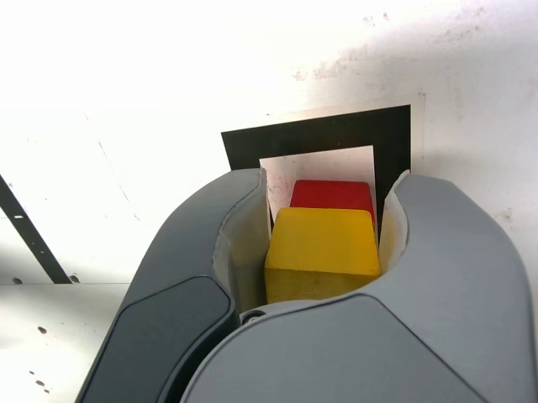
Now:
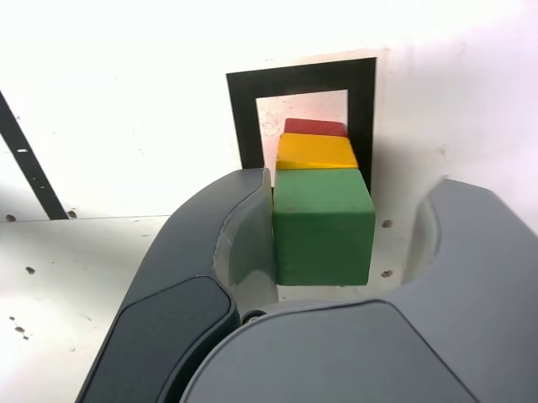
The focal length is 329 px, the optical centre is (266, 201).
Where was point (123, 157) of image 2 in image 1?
[119, 223]
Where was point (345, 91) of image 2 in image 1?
[371, 147]
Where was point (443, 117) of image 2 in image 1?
[506, 173]
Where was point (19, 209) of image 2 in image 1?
[24, 272]
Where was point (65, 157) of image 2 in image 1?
[60, 223]
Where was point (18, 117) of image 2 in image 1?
[10, 184]
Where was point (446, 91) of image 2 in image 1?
[511, 142]
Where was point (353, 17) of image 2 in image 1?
[376, 57]
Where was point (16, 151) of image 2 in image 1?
[13, 217]
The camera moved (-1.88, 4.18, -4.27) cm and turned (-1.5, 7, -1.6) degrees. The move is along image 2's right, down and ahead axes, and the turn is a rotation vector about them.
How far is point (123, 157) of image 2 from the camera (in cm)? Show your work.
Match in image 1: (119, 223)
Lens distortion: small
Corrected for the turn = (119, 223) rotated by (1.5, -7, 1.6) degrees = (67, 211)
Parallax in x = 67 − 123 = -56 px
Pixels from centre = 67 − 266 = -199 px
Depth = (focal length × move right − pixels from centre × move ahead) / parallax = (329 × (-1.88) − (-199) × (-4.27)) / (-56) = (-618.52 − 849.73) / (-56) = -1468.25 / (-56) = 26.2 cm
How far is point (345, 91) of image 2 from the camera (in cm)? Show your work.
Match in image 1: (371, 147)
Lens distortion: small
Corrected for the turn = (371, 147) rotated by (1.5, -7, 1.6) degrees = (330, 142)
Parallax in y = 142 − 91 = 51 px
Pixels from centre = 142 − 201 = -59 px
Depth = (focal length × move down − pixels from centre × move ahead) / parallax = (329 × 4.18 − (-59) × (-4.27)) / 51 = (1375.22 − 251.93) / 51 = 1123.29 / 51 = 22.0 cm
